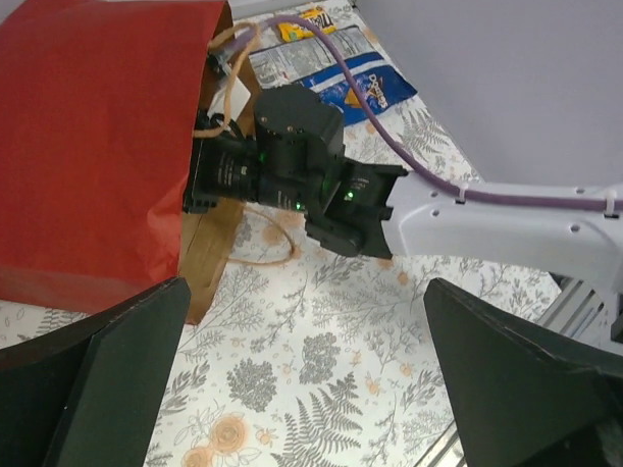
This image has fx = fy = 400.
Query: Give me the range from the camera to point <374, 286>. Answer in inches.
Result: 22.8
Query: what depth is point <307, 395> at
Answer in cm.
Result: 49.0
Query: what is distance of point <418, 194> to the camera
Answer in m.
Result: 0.316
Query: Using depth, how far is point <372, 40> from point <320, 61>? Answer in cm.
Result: 17.4
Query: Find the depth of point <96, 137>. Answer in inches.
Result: 12.3
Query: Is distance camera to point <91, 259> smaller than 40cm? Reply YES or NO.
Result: YES.
